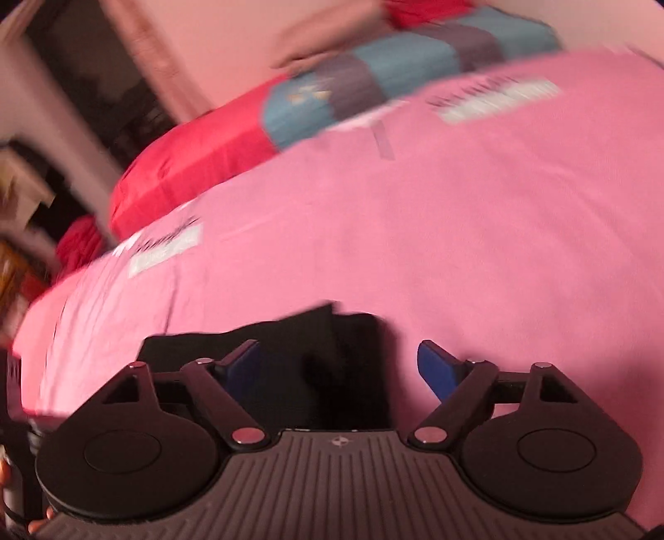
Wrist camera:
Q1. Work out how far the red cover @ (195,162) is from the teal-and-grey checked blanket @ (374,79).
A1. 60.2 cm

Q2. What distance is the red cover @ (195,162) from the camera at?
A2. 87.4 cm

Q3. Looking at this photo, what's the depth of the point at (78,263)?
A3. 146.7 cm

Q4. Looking at this photo, what's the depth of the teal-and-grey checked blanket @ (374,79)?
A4. 73.4 cm

Q5. Looking at this photo, what's the depth of the point at (434,115)?
A5. 36.7 cm

Q6. Report the depth value at the point at (288,262).
A6. 32.5 cm

Q7. What depth does the camera see the point at (169,154) at?
A7. 103.6 cm

Q8. So how far away from us is the point at (526,316) in this picture?
A8. 17.9 cm

